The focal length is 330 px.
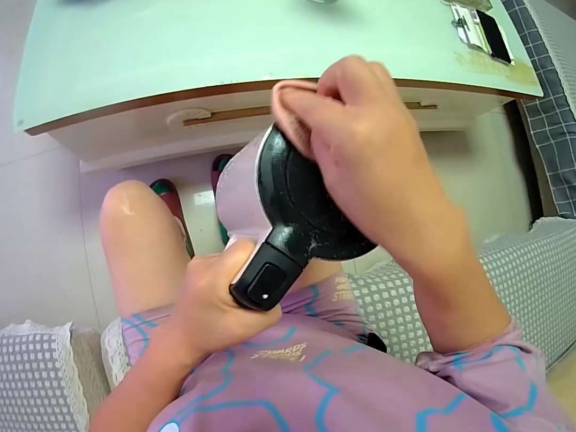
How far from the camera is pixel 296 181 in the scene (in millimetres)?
242

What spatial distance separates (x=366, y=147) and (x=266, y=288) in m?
0.120

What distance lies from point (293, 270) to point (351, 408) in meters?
0.117

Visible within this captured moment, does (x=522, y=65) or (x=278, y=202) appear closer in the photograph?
(x=278, y=202)

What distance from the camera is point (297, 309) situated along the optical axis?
0.475m

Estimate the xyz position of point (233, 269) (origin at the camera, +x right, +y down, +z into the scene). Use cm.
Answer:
(-4.2, 4.1, 24.8)

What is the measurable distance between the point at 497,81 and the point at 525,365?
2.303 ft

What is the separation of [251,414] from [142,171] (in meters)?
0.787

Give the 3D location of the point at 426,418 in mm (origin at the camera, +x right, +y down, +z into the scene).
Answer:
(106, 154, 201)

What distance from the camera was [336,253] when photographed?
0.254 m

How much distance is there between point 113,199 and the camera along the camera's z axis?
1.354 ft

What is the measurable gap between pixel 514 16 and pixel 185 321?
57.86 inches

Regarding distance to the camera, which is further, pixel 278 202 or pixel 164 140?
pixel 164 140

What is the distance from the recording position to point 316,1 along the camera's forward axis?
55.3 cm

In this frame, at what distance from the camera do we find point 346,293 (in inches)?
20.21

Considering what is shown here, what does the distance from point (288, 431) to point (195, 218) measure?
29.82 inches

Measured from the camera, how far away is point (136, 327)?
0.425 metres

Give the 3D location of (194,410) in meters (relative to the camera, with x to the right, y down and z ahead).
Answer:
(-0.075, 0.154, 0.221)

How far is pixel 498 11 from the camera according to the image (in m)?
0.685

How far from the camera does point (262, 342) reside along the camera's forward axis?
13.76 inches
